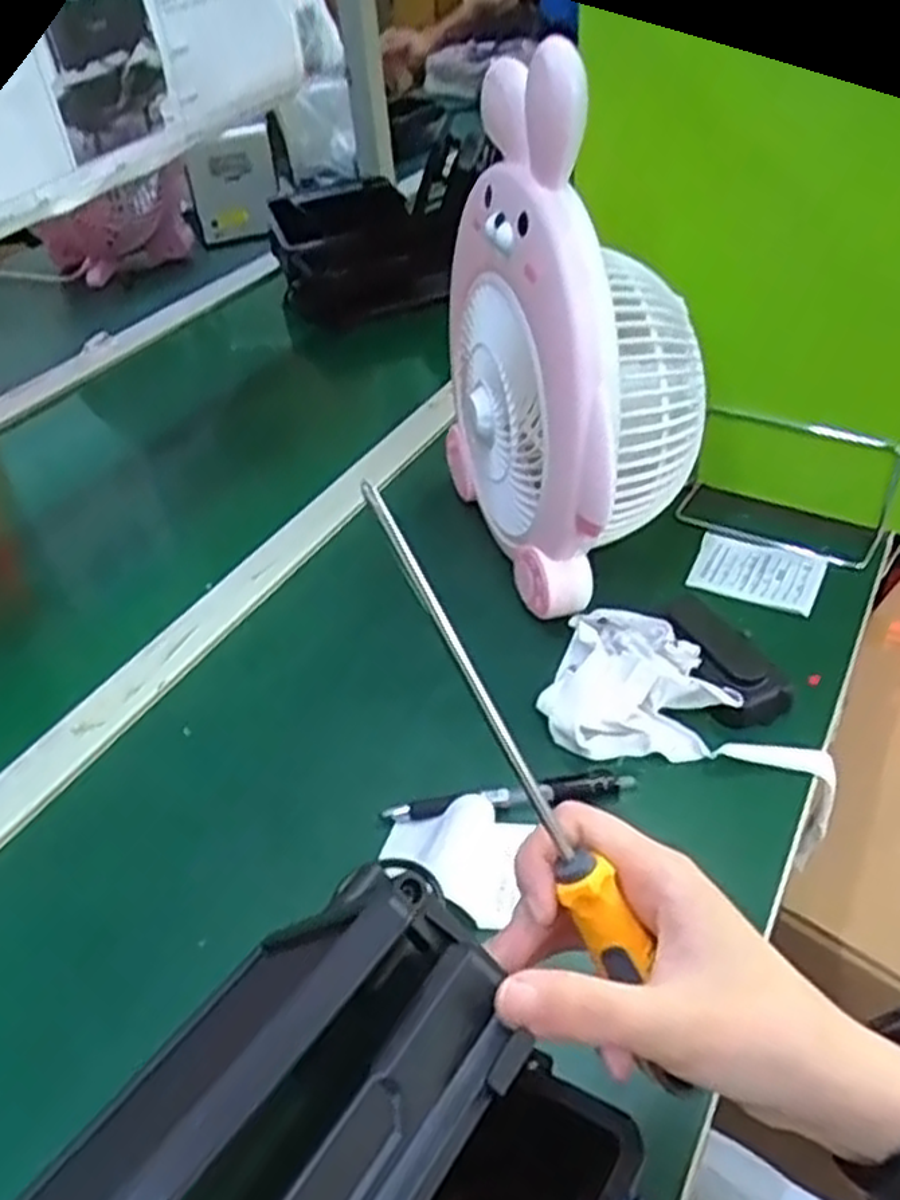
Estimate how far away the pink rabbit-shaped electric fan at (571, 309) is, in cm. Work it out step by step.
Edges: (568, 39), (553, 619)
Real size ≈ 39.7 cm
Size in the image = √((568 − 553)² + (619 − 39)²) = 580 px
Focal length ≈ 920 px
Distance from the camera = focal length × real size / size in the image = 920 × 39.7 / 580 = 63.0 cm
